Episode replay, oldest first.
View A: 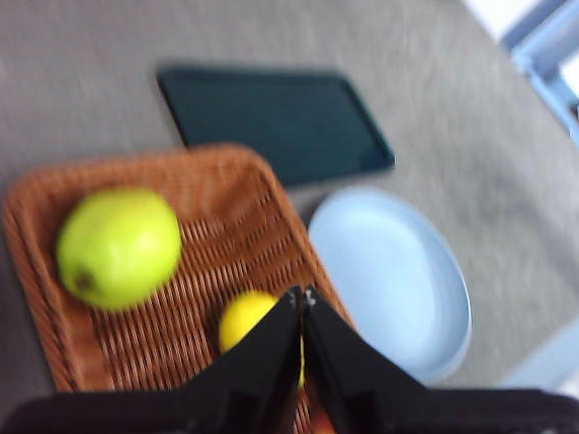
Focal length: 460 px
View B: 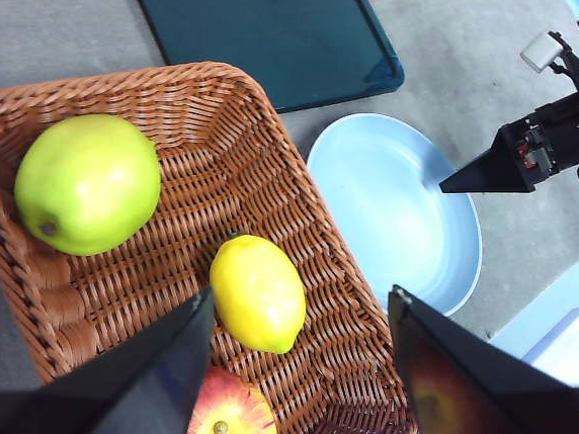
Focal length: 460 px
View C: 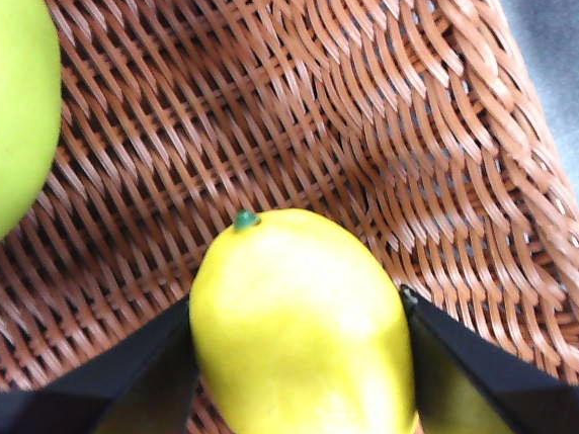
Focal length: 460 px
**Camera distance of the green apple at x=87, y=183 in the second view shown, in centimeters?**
24.4 centimetres

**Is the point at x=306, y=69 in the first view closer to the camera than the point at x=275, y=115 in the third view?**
Nope

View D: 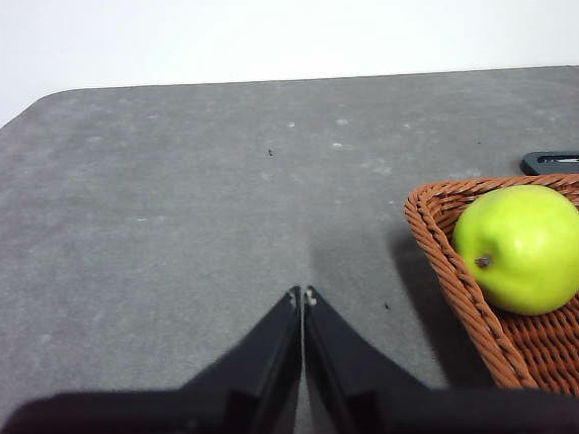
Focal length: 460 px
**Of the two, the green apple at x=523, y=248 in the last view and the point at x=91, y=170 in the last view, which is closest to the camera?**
The green apple at x=523, y=248 in the last view

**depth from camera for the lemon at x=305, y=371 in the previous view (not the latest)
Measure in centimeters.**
9.8 centimetres

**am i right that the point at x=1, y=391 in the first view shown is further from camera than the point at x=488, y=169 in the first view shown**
Nope

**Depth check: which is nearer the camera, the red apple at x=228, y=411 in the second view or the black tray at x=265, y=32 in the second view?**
The red apple

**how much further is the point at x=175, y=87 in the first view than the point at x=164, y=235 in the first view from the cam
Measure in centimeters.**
16.4 centimetres

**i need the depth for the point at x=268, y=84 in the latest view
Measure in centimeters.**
74.5 centimetres

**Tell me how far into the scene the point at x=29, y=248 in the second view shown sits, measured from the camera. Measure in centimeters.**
24.7 centimetres

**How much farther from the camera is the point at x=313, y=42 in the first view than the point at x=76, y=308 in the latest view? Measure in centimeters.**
32.4 centimetres

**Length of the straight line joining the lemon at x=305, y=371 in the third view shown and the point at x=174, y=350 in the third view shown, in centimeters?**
3.0 centimetres

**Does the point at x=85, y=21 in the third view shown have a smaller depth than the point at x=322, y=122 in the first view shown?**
Yep

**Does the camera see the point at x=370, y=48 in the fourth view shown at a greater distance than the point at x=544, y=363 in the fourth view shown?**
Yep

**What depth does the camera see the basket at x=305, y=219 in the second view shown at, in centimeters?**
33.3 centimetres

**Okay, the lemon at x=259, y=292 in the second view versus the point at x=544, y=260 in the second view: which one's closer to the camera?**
The lemon at x=259, y=292 in the second view

